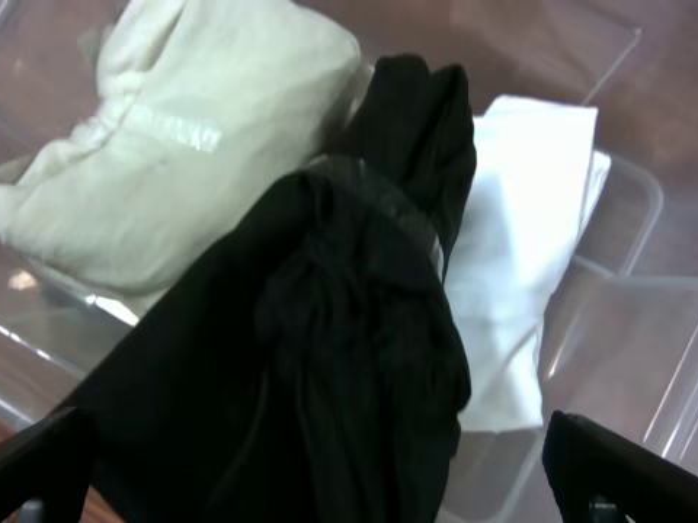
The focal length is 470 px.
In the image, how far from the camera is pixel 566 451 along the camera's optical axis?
90mm

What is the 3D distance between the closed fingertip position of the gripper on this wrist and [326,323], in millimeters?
39

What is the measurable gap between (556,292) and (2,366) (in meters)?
0.35

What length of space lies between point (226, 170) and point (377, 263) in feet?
0.39

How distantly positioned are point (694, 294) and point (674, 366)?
0.05 meters

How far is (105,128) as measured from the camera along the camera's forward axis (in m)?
0.24

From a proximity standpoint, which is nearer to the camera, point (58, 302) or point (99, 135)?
point (99, 135)

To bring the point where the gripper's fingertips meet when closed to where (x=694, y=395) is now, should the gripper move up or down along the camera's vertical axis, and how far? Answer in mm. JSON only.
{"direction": "down", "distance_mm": 46}

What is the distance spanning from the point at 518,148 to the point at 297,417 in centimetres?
19.7

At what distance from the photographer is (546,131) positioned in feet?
0.85

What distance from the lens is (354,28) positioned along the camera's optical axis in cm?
31.2

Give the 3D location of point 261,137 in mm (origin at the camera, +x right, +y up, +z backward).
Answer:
(-43, 61, -229)

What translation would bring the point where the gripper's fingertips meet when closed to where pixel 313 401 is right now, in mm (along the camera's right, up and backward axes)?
(-5, -3, -30)

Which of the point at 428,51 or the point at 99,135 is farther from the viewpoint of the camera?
the point at 428,51

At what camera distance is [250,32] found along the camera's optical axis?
23.6 cm

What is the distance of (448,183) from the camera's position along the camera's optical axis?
0.17 metres

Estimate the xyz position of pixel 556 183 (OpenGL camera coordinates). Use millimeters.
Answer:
(110, 41, -254)

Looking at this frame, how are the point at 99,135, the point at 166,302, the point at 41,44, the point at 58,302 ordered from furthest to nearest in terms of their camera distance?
the point at 41,44
the point at 58,302
the point at 99,135
the point at 166,302

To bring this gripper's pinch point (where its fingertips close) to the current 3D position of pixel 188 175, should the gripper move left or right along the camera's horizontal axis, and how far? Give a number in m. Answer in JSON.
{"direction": "left", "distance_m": 0.073}

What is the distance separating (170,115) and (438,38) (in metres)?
0.18

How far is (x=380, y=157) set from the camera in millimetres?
163

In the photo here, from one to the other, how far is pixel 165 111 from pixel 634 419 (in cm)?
32.0

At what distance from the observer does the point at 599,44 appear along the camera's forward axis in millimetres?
316

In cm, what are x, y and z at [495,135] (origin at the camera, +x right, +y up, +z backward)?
(8.0, 6.9, -26.2)

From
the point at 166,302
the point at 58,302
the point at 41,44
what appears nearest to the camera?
the point at 166,302

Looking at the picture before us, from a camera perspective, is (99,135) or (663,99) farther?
(663,99)

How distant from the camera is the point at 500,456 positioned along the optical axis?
28.5cm
